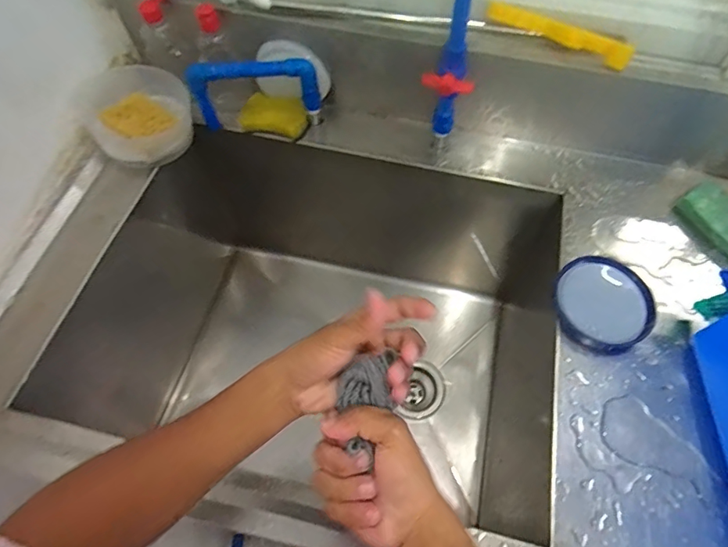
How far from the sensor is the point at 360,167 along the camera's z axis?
1057 millimetres

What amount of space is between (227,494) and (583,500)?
0.373m

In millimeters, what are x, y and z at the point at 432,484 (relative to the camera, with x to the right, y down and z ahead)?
(52, 157, 361)

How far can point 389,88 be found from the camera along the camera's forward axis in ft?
2.326

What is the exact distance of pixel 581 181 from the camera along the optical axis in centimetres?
69.4

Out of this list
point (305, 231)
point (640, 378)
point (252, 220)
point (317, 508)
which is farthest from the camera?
point (305, 231)

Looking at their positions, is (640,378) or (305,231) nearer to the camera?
(640,378)

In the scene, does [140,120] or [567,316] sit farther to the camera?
[140,120]

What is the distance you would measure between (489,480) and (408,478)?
1.880 feet

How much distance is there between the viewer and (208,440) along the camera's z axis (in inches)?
15.63

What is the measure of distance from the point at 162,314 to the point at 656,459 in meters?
0.827

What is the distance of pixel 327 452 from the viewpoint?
0.380 metres

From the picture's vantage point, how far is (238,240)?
1.095 meters

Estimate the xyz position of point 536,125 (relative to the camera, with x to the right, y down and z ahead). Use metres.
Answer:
(0.269, -0.229, 0.711)

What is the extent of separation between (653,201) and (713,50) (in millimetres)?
222

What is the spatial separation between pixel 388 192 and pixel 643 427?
30.13 inches

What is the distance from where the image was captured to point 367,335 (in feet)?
1.252

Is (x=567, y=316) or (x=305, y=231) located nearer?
(x=567, y=316)

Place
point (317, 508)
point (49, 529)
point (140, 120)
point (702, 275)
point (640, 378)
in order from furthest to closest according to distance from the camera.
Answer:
point (140, 120) → point (702, 275) → point (640, 378) → point (317, 508) → point (49, 529)

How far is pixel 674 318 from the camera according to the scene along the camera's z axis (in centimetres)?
59.5

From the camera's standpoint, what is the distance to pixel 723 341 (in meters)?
0.506

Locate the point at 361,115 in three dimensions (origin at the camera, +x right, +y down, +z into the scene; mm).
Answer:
(-2, -265, 785)

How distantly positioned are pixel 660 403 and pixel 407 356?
1.215ft
